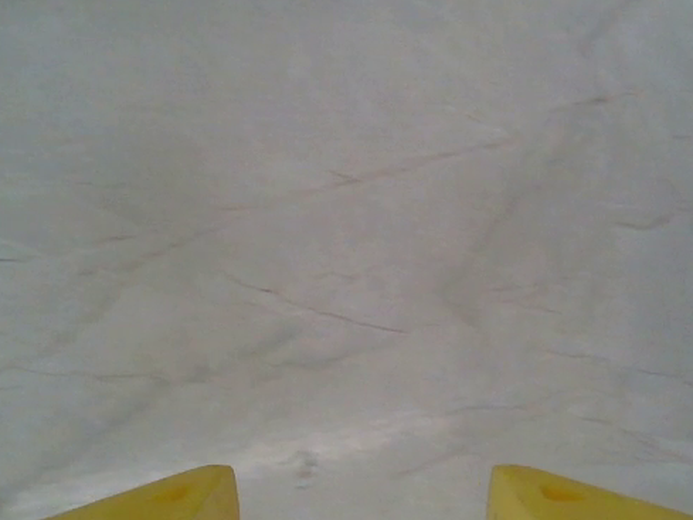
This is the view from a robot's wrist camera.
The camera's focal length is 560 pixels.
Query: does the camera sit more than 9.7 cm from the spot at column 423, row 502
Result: yes
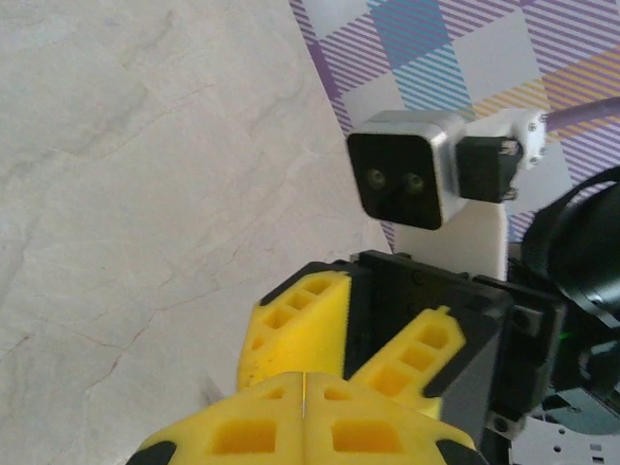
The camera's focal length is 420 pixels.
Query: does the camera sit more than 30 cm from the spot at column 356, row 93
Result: yes
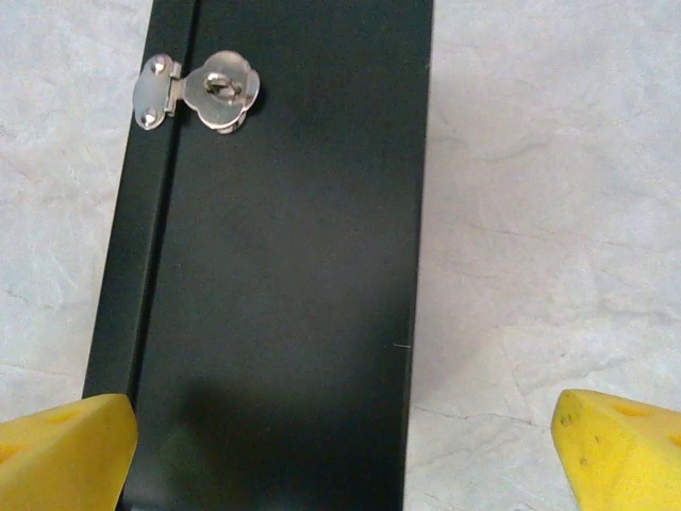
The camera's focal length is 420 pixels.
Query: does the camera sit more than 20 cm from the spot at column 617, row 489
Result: no
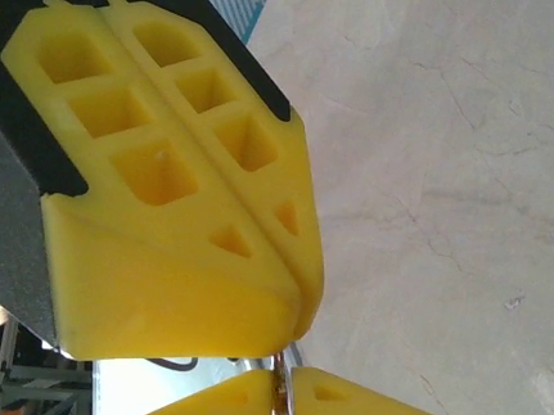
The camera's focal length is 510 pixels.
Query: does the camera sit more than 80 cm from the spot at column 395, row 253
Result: no
